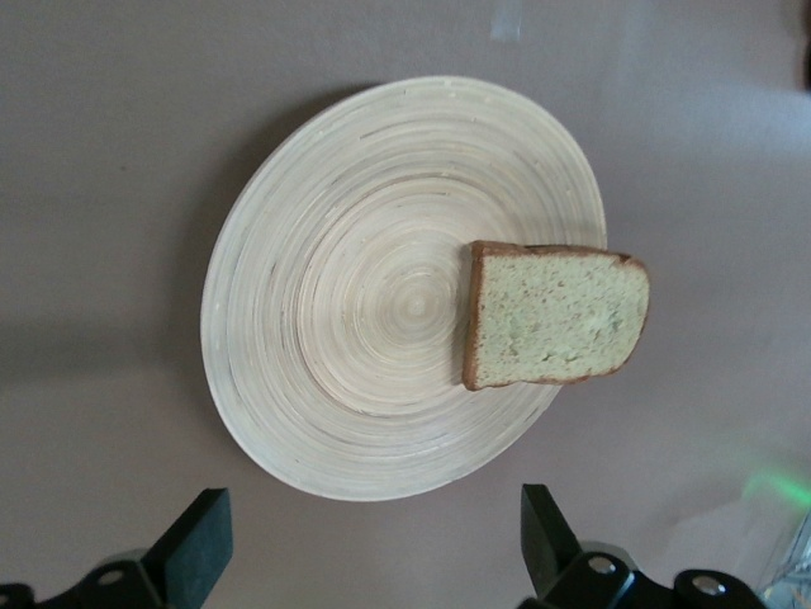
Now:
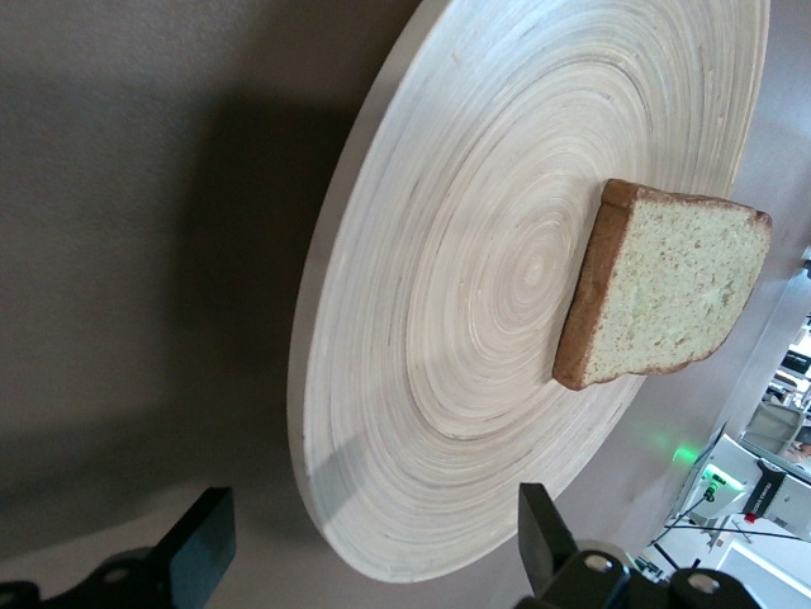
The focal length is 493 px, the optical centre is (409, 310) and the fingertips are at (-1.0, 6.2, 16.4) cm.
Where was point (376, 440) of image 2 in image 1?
[282, 401]
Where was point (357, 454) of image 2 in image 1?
[264, 406]
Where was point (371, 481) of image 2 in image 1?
[281, 424]
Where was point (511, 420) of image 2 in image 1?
[423, 408]
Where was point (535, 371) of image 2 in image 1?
[442, 375]
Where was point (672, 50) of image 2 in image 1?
[488, 158]
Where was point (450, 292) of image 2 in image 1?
[334, 319]
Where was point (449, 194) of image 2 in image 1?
[311, 266]
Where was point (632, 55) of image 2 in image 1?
[451, 168]
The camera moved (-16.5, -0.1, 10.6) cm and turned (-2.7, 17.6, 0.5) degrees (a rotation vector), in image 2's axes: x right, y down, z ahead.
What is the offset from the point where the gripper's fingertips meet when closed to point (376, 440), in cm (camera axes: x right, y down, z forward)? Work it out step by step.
In image 1: (282, 401)
Lens distortion: small
With the camera's turn undone = (282, 401) rotated by (2.7, -17.6, -0.5) degrees = (103, 390)
Parallax in x = 103 - 376 = -273 px
Pixels from centre = 103 - 409 = -306 px
Depth = (focal length · move right - pixels from centre · move ahead) / parallax = (493 · (-16.5) - (-306) · 10.6) / (-273) = (-8134.5 - (-3243.6)) / (-273) = -4890.9 / (-273) = 17.9 cm
Right of the camera = (x - centre x) · depth / focal length = (376 - 409) · 17.9 / 493 = -1.2 cm
Down from the camera = (y - centre y) · depth / focal length = (440 - 310) · 17.9 / 493 = 4.7 cm
From the fingertips = (right, down, depth) - fingertips = (-1.2, 4.7, 17.9) - (-1.0, 6.2, 16.4) = (-0.2, -1.5, 1.5) cm
Is that point where the fingertips would close? no
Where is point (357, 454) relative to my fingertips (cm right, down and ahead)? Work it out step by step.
In image 1: (264, 406)
Lens distortion: small
With the camera's turn undone = (264, 406) rotated by (2.7, -17.6, -0.5) degrees = (80, 397)
Parallax in x = 80 - 357 = -277 px
Pixels from centre = 80 - 409 = -329 px
Depth = (focal length · move right - pixels from centre · move ahead) / parallax = (493 · (-16.5) - (-329) · 10.6) / (-277) = (-8134.5 - (-3487.4)) / (-277) = -4647.1 / (-277) = 16.8 cm
Right of the camera = (x - centre x) · depth / focal length = (357 - 409) · 16.8 / 493 = -1.8 cm
Down from the camera = (y - centre y) · depth / focal length = (454 - 310) · 16.8 / 493 = 4.9 cm
From the fingertips = (right, down, depth) - fingertips = (-1.8, 4.9, 16.8) - (-1.0, 6.2, 16.4) = (-0.8, -1.3, 0.4) cm
Is that point where the fingertips would close? maybe
